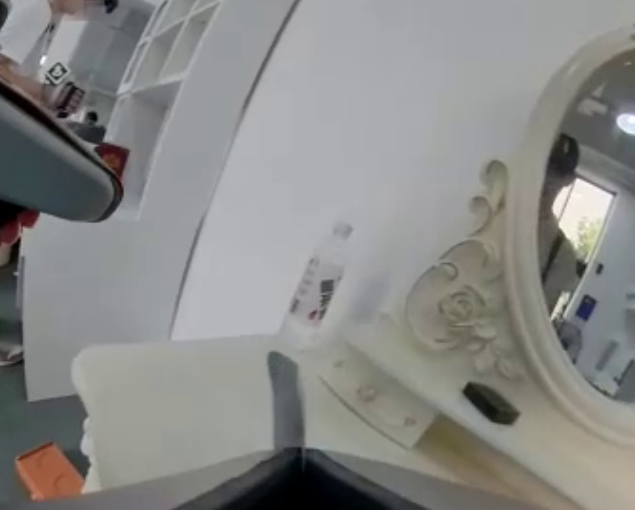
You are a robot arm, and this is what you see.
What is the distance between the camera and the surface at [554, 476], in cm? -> 21 cm
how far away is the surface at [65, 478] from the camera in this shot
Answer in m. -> 0.44 m
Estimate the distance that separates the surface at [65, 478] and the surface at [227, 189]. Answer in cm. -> 102 cm
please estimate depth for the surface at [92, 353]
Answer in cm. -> 25 cm
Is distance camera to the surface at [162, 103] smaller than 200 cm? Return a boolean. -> True
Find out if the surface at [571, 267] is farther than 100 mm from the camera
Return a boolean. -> True
